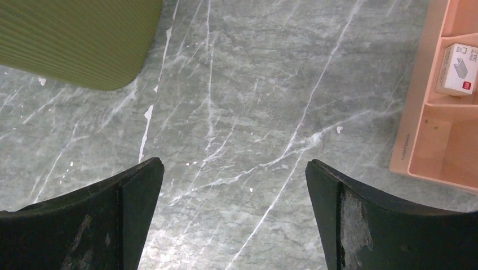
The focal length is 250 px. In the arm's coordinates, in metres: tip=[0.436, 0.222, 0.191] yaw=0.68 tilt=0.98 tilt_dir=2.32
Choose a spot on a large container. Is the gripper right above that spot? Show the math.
Large container: at (76, 41)
Going straight down, the gripper lands at: (252, 162)
Offset right in the picture ≈ -0.156 m
Offset up in the picture ≈ 0.112 m
Picture right, in the arm's axes = (cos(yaw), sin(yaw)) = (cos(0.68), sin(0.68)) = (0.778, 0.629)
Picture up, in the arm's axes = (-sin(yaw), cos(yaw)) = (-0.629, 0.778)
Move = offset right · picture right + offset up · picture up = -0.156 · (0.778, 0.629) + 0.112 · (-0.629, 0.778) = (-0.192, -0.011) m
New position = tip + move = (0.436, 0.222) + (-0.192, -0.011) = (0.244, 0.211) m
Distance to move = √((-0.192)² + (-0.011)²) = 0.192 m
Lined up (within 0.02 m)? 0.192 ≥ 0.02, so no
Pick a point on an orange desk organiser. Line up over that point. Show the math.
Orange desk organiser: at (435, 149)
Going straight down, the gripper lands at: (252, 162)
Offset right in the picture ≈ 0.232 m
Offset up in the picture ≈ 0.017 m
Picture right, in the arm's axes = (cos(yaw), sin(yaw)) = (cos(0.68), sin(0.68)) = (0.778, 0.629)
Picture up, in the arm's axes = (-sin(yaw), cos(yaw)) = (-0.629, 0.778)
Move = offset right · picture right + offset up · picture up = 0.232 · (0.778, 0.629) + 0.017 · (-0.629, 0.778) = (0.170, 0.159) m
New position = tip + move = (0.436, 0.222) + (0.170, 0.159) = (0.606, 0.381) m
Distance to move = √(0.170² + 0.159²) = 0.233 m
Already lined up (within 0.02 m)? 0.233 ≥ 0.02, so no
